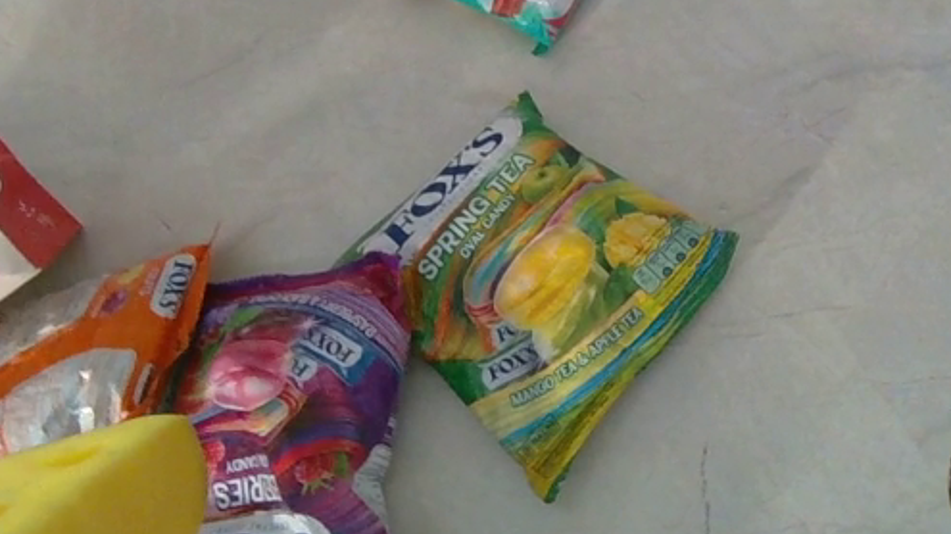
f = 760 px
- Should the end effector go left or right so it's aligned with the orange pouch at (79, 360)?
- Left.
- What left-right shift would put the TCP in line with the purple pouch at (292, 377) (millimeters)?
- Left: 110 mm.
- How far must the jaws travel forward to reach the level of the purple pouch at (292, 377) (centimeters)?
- 16.4 cm.
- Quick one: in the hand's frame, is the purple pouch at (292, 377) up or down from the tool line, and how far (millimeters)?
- Down: 134 mm.
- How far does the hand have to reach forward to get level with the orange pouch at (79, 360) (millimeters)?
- 186 mm.
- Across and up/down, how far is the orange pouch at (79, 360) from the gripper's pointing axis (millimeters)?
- Left: 213 mm and down: 145 mm.
